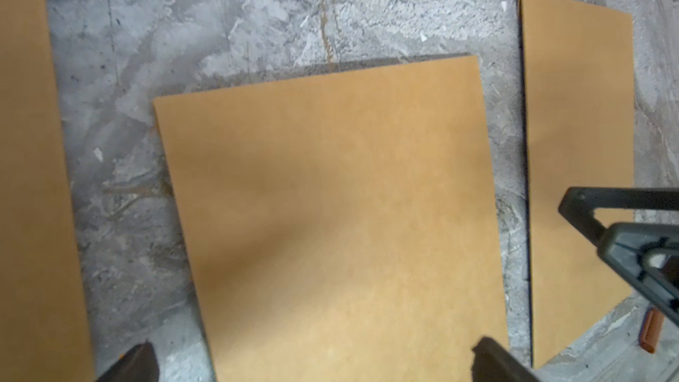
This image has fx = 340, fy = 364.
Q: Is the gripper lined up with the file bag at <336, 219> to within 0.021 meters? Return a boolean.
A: True
